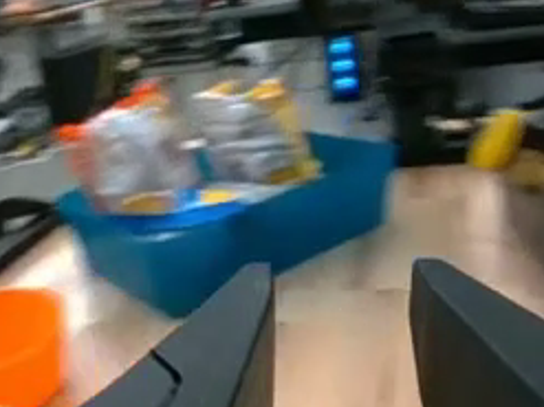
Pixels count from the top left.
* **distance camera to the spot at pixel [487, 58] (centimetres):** 118.9
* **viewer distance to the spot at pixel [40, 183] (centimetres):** 382.3
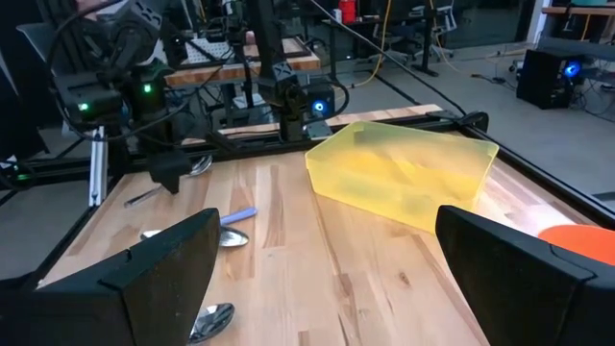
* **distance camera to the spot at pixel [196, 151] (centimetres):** 68.0
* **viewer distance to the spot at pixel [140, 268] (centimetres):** 6.5
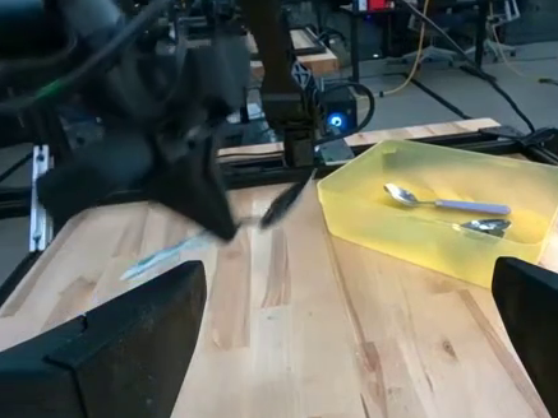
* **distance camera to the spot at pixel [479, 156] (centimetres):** 52.5
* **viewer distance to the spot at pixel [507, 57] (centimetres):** 466.4
